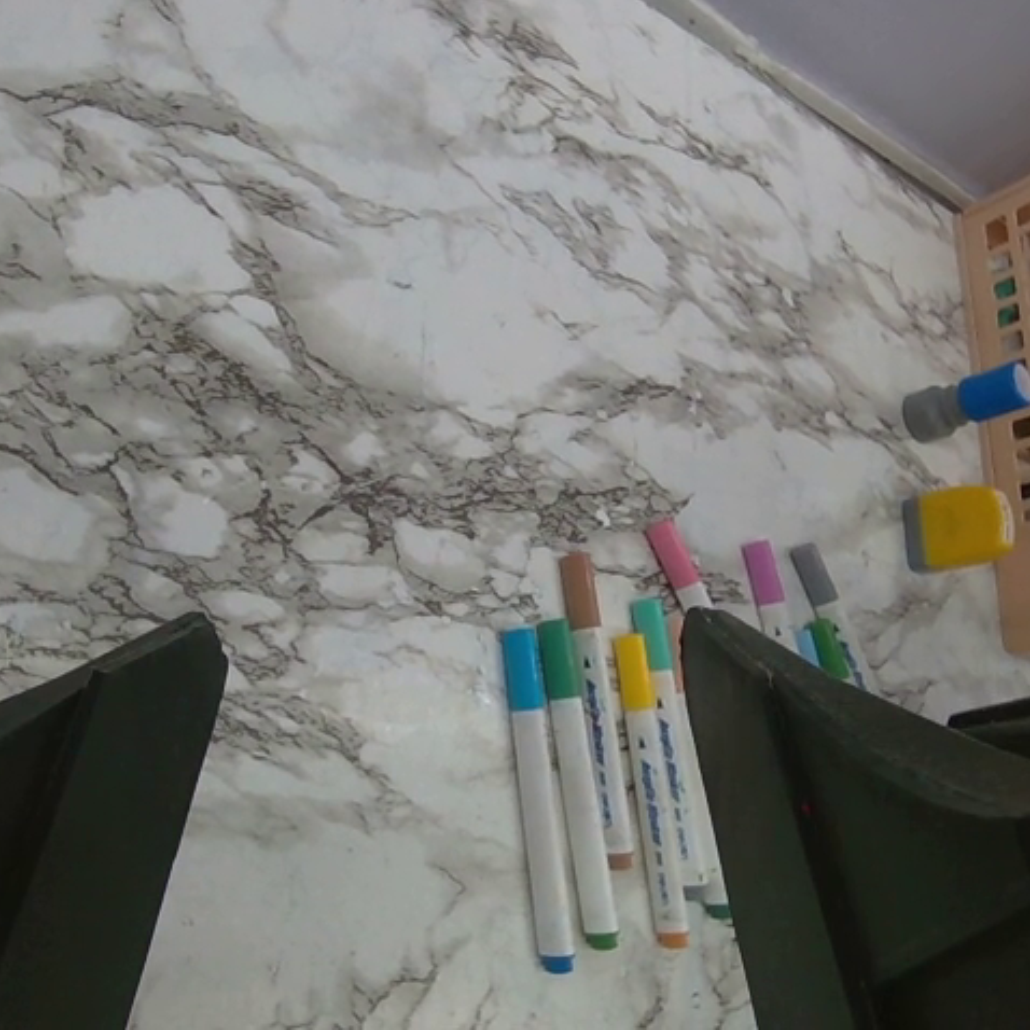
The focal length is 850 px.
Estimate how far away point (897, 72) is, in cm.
55.0
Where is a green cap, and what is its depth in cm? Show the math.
Position in the image: (647, 610)
Opposite edges: (644, 600), (661, 669)
Span in the image = √((661 - 644)² + (669 - 600)²) = 71 px
Physical span ≈ 2.9 cm
Depth = focal length · physical span / span in the image = 850 · 2.9 / 71 = 34.7 cm
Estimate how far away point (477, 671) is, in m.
0.314
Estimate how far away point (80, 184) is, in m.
0.273
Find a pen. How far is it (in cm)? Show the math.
Position in the image: (518, 643)
Opposite edges: (517, 628), (559, 972)
Span in the image = √((559 - 517)² + (972 - 628)²) = 347 px
Physical span ≈ 12.2 cm
Depth = focal length · physical span / span in the image = 850 · 12.2 / 347 = 29.9 cm
